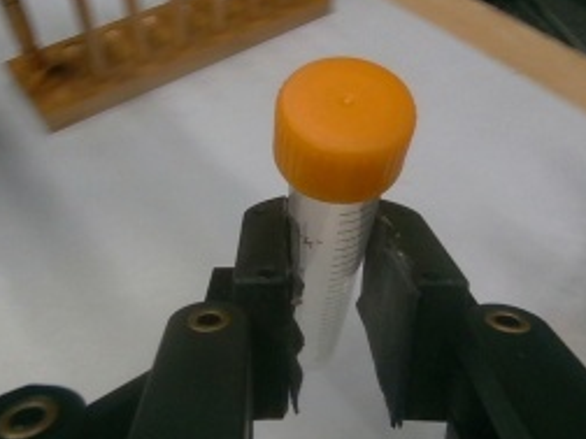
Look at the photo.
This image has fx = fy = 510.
In the comparison between the orange cap at (345, 128) and the spot at pixel (503, 249), the closer to the camera is the orange cap at (345, 128).
The spot at pixel (103, 22) appears at a camera distance of 38.7 centimetres.
Between the spot at pixel (47, 52) and the spot at pixel (231, 252), the one that comes first in depth is the spot at pixel (231, 252).
